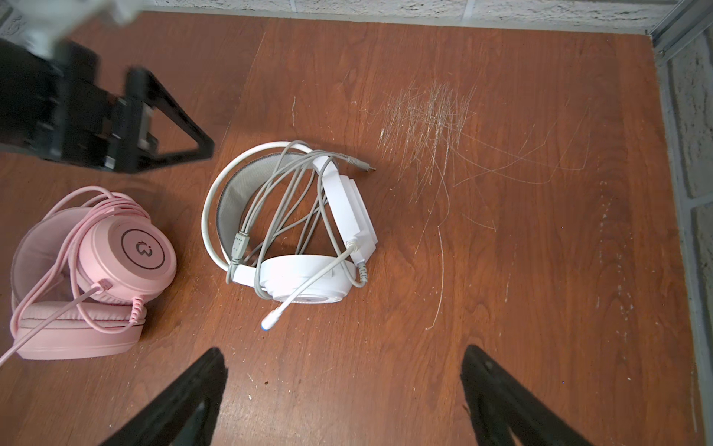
The spot at pixel (126, 96) has a depth from the camera of 17.5 cm.
Of the spot at pixel (300, 39) and the spot at pixel (606, 327), the one farther from the camera is the spot at pixel (300, 39).
Seen from the camera, the spot at pixel (128, 403) lies at a depth of 30.2 cm.
Looking through the camera, the spot at pixel (52, 180) is about 41.7 cm away.
The distance between the camera and the spot at pixel (132, 252) comes out to 28.3 cm.
